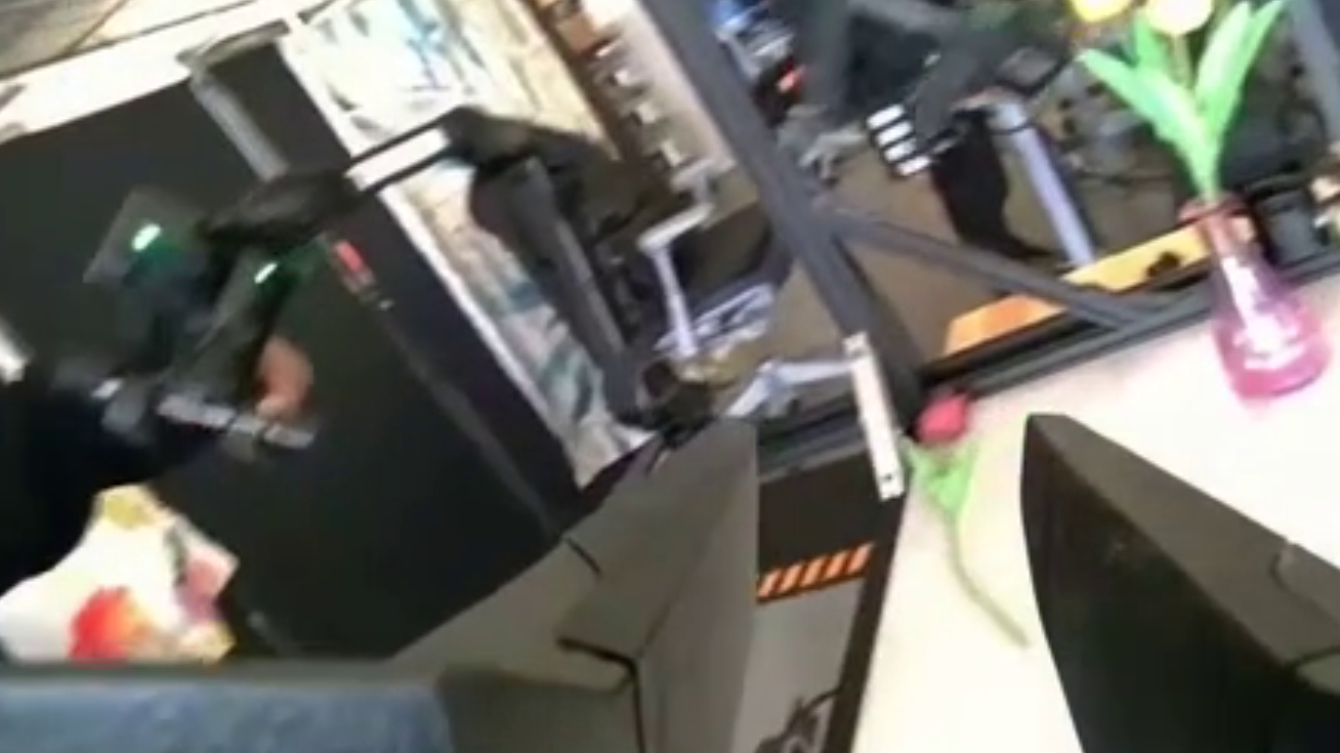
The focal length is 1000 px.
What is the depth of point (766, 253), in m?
2.898
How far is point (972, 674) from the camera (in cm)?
64.9
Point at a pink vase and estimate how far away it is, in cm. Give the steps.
Pixel: (1267, 333)
Endpoints: (1212, 207), (1290, 390)
Span in pixels = √((1290 - 1212)² + (390 - 207)²) = 199 px
Physical span ≈ 14.5 cm
Distance = focal length × physical span / span in pixels = 1000 × 14.5 / 199 = 72.9 cm
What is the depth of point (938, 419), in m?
0.922
